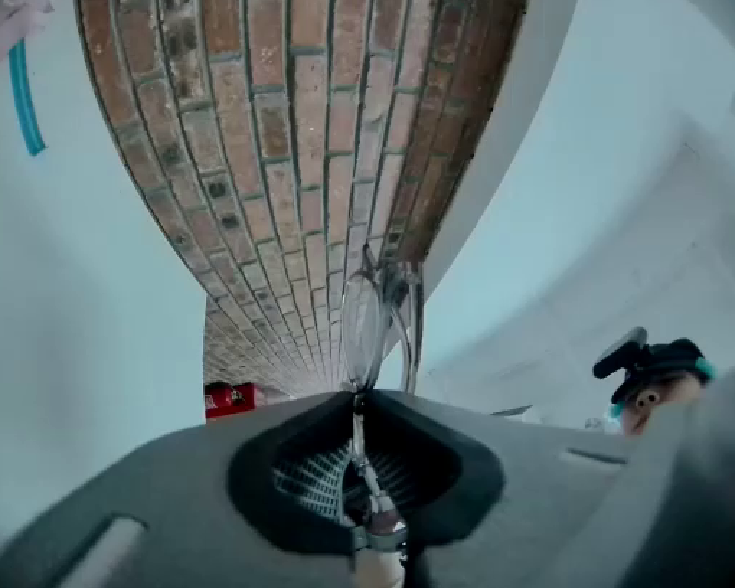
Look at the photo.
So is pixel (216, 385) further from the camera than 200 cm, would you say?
No
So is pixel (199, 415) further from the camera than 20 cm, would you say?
Yes
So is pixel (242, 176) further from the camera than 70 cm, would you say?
No
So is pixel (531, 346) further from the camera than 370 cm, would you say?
No
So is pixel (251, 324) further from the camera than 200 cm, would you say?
No
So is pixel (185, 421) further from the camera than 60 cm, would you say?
No
